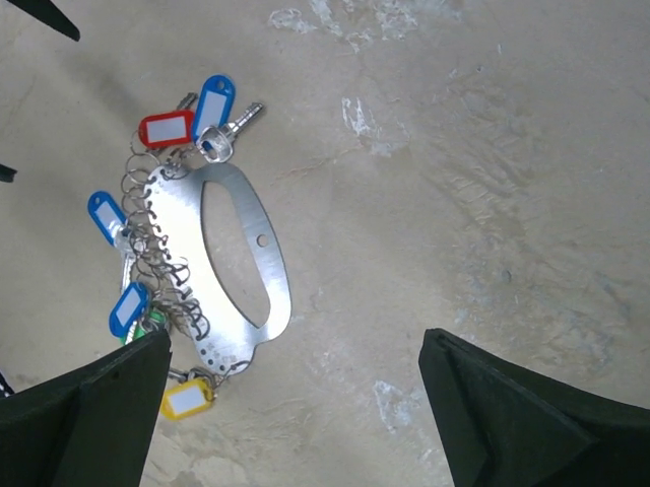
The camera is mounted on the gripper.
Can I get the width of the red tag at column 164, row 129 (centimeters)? about 2.2 cm
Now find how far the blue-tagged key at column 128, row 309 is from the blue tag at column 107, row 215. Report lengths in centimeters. about 7.2 cm
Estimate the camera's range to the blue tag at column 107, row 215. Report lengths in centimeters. about 32.7 cm
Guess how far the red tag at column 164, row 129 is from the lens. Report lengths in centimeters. about 30.6 cm
